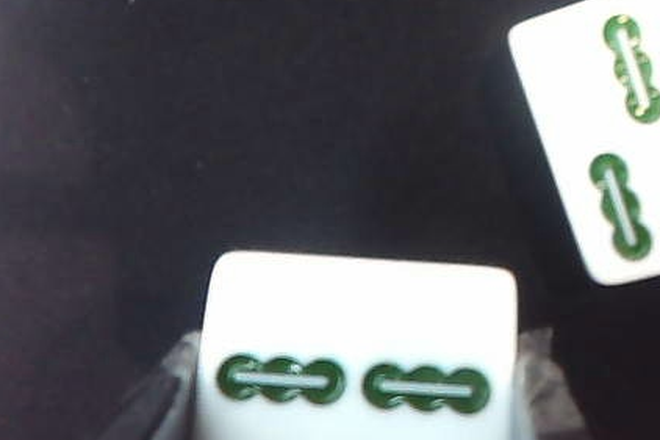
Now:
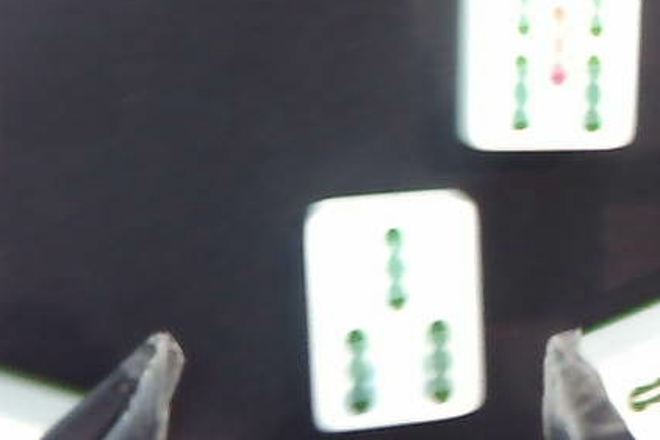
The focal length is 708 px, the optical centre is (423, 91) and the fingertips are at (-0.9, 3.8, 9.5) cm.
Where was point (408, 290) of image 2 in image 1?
out of view
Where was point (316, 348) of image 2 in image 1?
[561, 187]
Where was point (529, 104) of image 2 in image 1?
out of view
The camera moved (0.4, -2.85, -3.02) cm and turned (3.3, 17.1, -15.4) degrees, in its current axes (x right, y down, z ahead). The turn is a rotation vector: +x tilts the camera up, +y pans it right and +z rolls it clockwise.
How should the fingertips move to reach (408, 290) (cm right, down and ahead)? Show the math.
Match in image 1: out of view, so can't triangulate
Depth ~ 14.4 cm
Right of the camera = (x - centre x) * depth / focal length = (408 - 423) * 14.4 / 708 = -0.3 cm
Down from the camera = (y - centre y) * depth / focal length = (290 - 91) * 14.4 / 708 = 4.0 cm
From the fingertips = (right, down, depth) - fingertips = (-0.3, 4.0, 14.4) - (-0.9, 3.8, 9.5) = (0.6, 0.2, 4.9) cm
Between the fingers? no
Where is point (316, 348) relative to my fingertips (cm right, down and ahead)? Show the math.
Match in image 1: (561, 187)
Lens distortion: small
Without the rotation = (561, 187) rotated by (-3.3, -17.1, 15.4) degrees = (314, 233)
Disparity in y = 233 - 348 = -115 px
Pixels from centre = 233 - 91 = 142 px
Depth = (focal length * move down - pixels from centre * move ahead) / disparity = (708 * (-2.85) - 142 * (-3.02)) / (-115) = (-2017.8 - (-428.84)) / (-115) = -1588.96 / (-115) = 13.8 cm
Right of the camera = (x - centre x) * depth / focal length = (316 - 423) * 13.8 / 708 = -2.1 cm
Down from the camera = (y - centre y) * depth / focal length = (348 - 91) * 13.8 / 708 = 5.0 cm
From the fingertips = (right, down, depth) - fingertips = (-2.1, 5.0, 13.8) - (-0.9, 3.8, 9.5) = (-1.2, 1.2, 4.3) cm
Between the fingers? no
